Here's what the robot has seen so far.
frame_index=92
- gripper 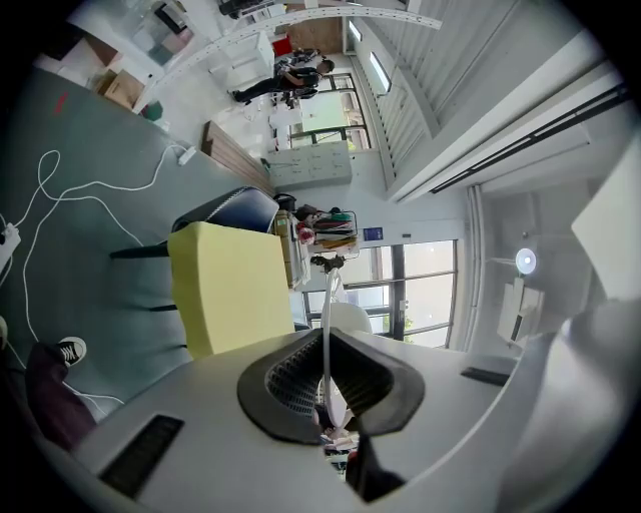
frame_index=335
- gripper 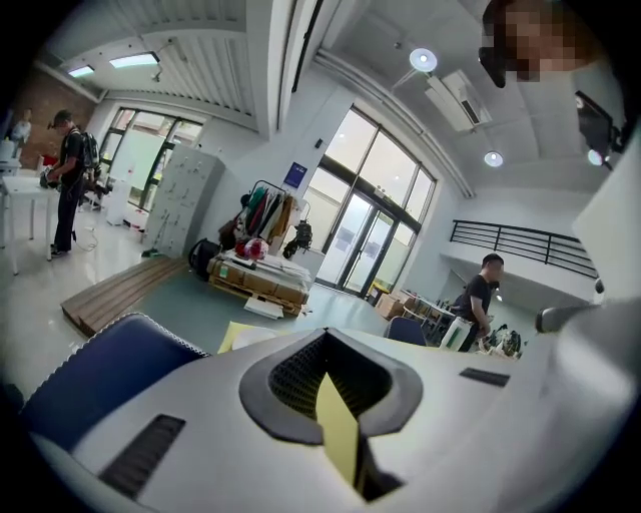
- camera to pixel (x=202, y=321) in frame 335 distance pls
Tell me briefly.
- Approximately 3.4 ft.
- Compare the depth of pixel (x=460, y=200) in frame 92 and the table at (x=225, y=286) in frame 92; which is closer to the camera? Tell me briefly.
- The table at (x=225, y=286) in frame 92 is nearer.
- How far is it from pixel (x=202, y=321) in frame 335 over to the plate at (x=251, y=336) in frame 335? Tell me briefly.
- approx 3.8 ft
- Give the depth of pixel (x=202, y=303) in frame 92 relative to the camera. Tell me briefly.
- Depth: 1.1 ft.
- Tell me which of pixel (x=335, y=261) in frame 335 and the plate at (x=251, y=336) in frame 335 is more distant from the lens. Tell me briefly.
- That's pixel (x=335, y=261) in frame 335.
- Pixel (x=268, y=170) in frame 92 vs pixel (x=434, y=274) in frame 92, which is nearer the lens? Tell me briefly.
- Pixel (x=268, y=170) in frame 92 is closer.
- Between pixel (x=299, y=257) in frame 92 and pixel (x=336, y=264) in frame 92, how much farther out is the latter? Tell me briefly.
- 2.1 ft farther.
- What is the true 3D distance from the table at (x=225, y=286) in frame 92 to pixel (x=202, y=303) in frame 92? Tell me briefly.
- The distance is about 0.3 ft.
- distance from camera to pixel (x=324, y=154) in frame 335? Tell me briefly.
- The camera is 9.4 ft from pixel (x=324, y=154) in frame 335.
